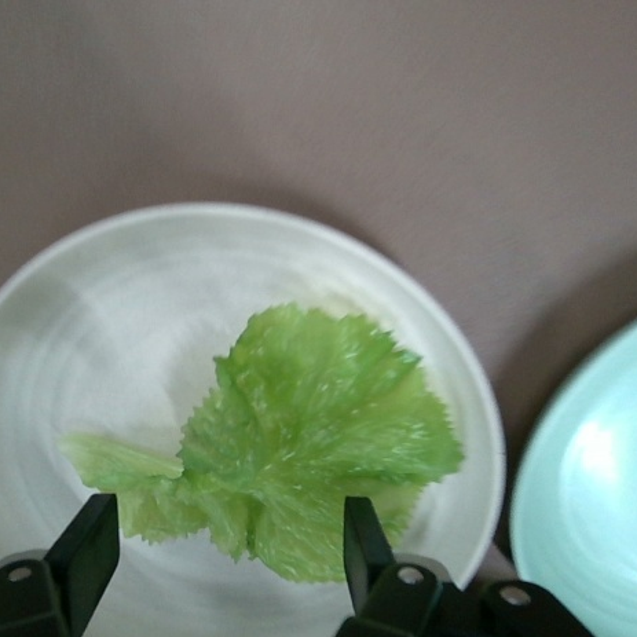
<question>how far do the fingers have to go forward to get to the beige plate at (80, 344)
A rough figure will do. Answer in a sentence.</question>
<answer>Along where the gripper points, the separation between its tips and the beige plate at (80, 344) is 6 centimeters.</answer>
<question>So how far away from us is the lettuce at (300, 432) in this picture? A rough figure will do. Answer in a sentence.</question>
<answer>In this image, the depth of the lettuce at (300, 432) is roughly 19 centimeters.</answer>
<question>By how much, and which way, is the beige plate at (80, 344) off to the side of the gripper? A rough figure will do. Answer in a sentence.</question>
<answer>The left/right gap between the gripper fingers and the beige plate at (80, 344) measures 7 centimeters to the left.</answer>
<question>what sideways move puts the gripper in line with the lettuce at (300, 432)? A rough figure will do. Answer in a sentence.</question>
<answer>Relative to the jaws, the side-to-side position of the lettuce at (300, 432) is 2 centimeters to the right.</answer>
<question>In the tool frame, what's the up-or-down component of the offset to the beige plate at (80, 344) from the tool axis? A rough figure will do. Answer in a sentence.</question>
<answer>In gripper coordinates, the vertical delta from the gripper's pointing axis to the beige plate at (80, 344) is 5 centimeters up.</answer>
<question>Determine, in the wrist camera frame, whether the TCP must shift up or down to point straight at the lettuce at (300, 432). Answer in a sentence.</question>
<answer>In my own camera frame, to point at the lettuce at (300, 432) I have to go up.</answer>
